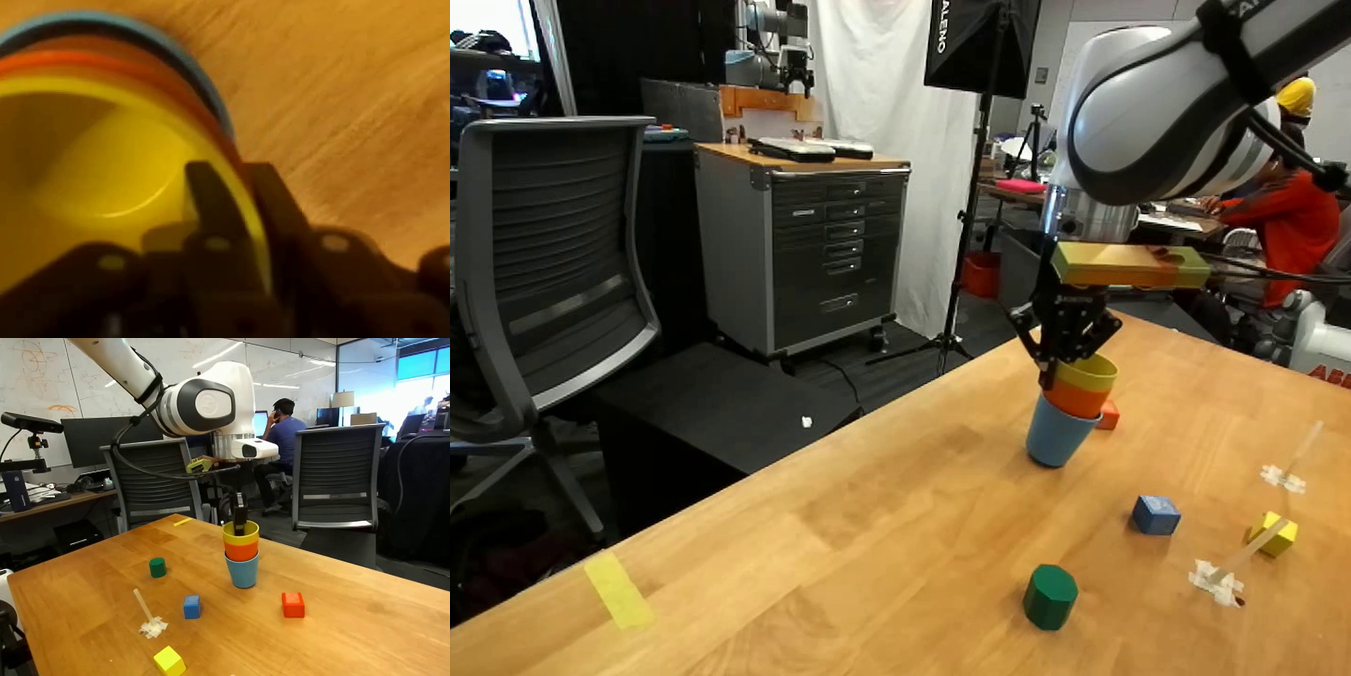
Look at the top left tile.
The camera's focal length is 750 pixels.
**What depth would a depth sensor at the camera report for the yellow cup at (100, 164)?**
around 23.2 centimetres

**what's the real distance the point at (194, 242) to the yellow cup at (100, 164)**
around 10.7 centimetres

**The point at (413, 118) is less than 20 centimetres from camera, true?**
no

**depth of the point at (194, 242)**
around 13.1 centimetres

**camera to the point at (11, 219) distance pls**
around 21.8 centimetres

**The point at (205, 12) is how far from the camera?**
around 26.4 centimetres

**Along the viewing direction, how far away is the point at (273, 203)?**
around 15.3 centimetres

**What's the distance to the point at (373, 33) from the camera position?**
around 27.5 centimetres

